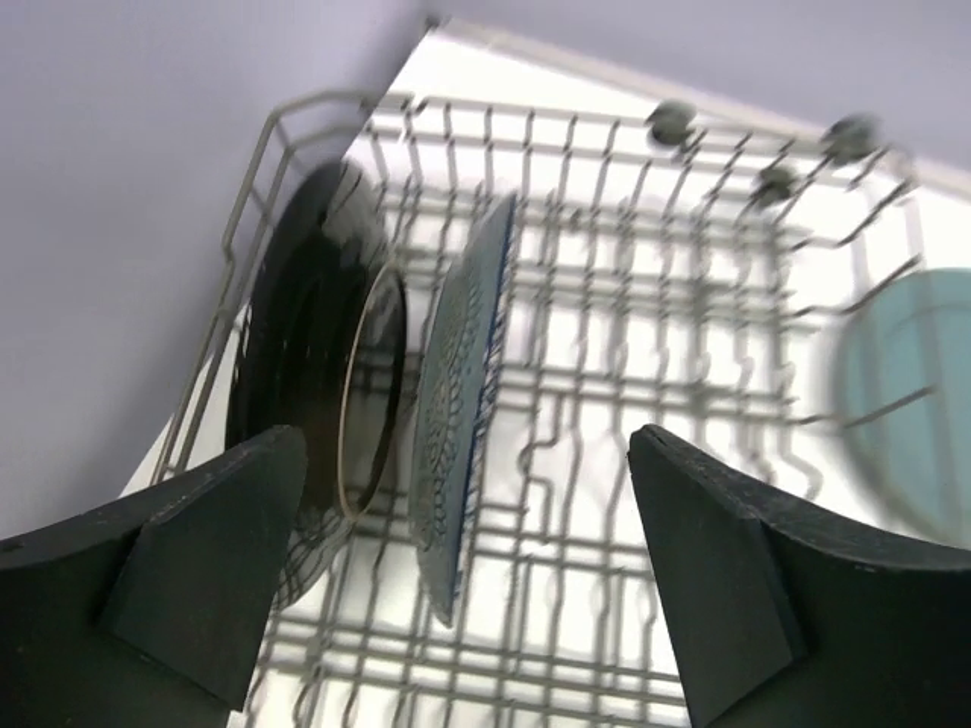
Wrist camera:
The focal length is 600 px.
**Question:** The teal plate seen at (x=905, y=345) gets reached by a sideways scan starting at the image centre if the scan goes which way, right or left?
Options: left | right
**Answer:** right

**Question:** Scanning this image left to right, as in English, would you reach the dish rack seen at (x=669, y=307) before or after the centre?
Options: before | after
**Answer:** after

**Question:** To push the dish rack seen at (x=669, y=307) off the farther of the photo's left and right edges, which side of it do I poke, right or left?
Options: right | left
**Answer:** right

